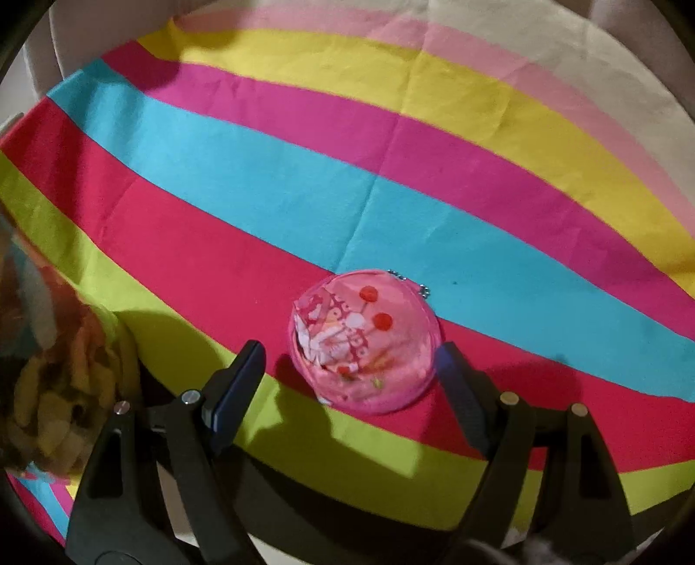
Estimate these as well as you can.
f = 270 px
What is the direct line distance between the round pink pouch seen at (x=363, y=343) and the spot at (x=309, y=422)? approximately 0.048 meters
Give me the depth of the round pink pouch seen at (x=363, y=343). approximately 0.113 meters
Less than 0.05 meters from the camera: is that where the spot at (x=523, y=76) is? no
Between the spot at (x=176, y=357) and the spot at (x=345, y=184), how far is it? approximately 0.145 meters
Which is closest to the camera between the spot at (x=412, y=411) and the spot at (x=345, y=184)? the spot at (x=412, y=411)
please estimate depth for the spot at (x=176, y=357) approximately 0.126 meters
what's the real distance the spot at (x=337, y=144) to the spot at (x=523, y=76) approximately 0.127 meters
